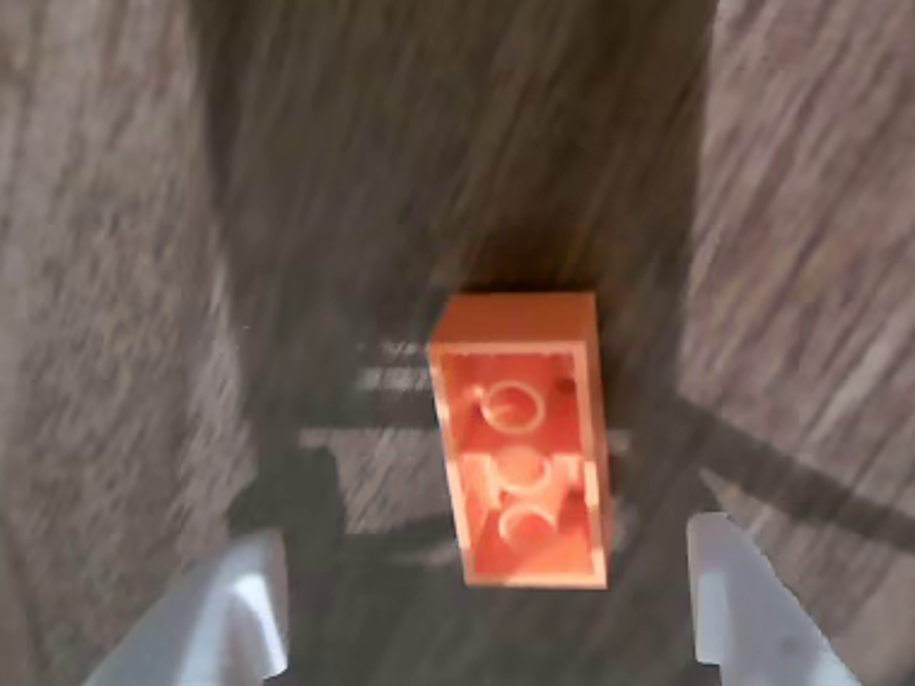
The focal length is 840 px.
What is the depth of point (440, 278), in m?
0.109
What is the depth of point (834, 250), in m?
0.101
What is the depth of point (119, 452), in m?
0.127
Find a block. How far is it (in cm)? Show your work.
Pixel: (513, 356)
Edge pixels: (510, 296), (532, 585)
Span in the image = √((532 − 510)² + (585 − 296)²) = 290 px
Real span ≈ 3.7 cm
Distance = focal length × real span ÷ span in the image = 840 × 3.7 ÷ 290 = 10.7 cm
